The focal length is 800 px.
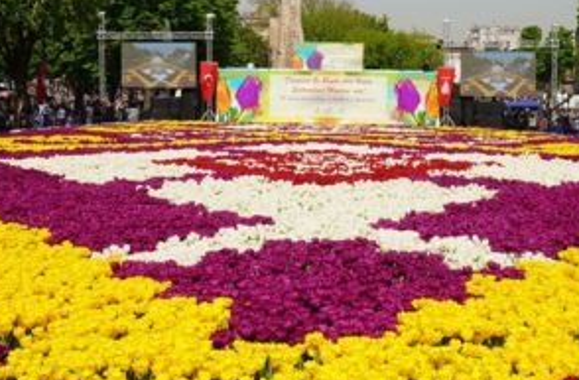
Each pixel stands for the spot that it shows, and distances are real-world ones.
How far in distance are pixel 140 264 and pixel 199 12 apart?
6529 cm

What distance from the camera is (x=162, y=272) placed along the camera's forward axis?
19.0 ft

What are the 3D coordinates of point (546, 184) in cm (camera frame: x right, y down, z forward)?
(369, -9, 1145)

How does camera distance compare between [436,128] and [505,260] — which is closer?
[505,260]

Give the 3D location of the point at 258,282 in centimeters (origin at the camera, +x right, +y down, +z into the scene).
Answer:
(-20, 61, 540)

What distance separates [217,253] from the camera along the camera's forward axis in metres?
6.39

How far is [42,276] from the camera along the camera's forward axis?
18.4ft

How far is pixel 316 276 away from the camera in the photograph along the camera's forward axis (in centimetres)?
556

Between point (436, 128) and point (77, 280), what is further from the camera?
point (436, 128)

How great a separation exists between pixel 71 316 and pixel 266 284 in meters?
1.29

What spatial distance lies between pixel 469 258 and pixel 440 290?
104 cm

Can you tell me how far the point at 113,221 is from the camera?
7.82 m

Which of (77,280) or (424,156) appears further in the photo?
(424,156)

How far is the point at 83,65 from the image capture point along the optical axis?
207 ft

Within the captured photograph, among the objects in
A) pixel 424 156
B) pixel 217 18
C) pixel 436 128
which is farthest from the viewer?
pixel 217 18

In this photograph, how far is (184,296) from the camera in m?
5.11

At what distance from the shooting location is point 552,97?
42.8 m

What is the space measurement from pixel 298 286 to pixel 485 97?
36.1m

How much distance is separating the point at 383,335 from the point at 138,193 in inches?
237

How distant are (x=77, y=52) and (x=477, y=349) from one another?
200 ft

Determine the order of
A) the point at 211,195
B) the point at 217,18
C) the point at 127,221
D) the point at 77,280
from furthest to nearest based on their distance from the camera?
the point at 217,18, the point at 211,195, the point at 127,221, the point at 77,280

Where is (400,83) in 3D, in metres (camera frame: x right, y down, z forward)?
(5.55, -5.31, 39.60)

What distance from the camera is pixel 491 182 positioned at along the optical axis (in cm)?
1144
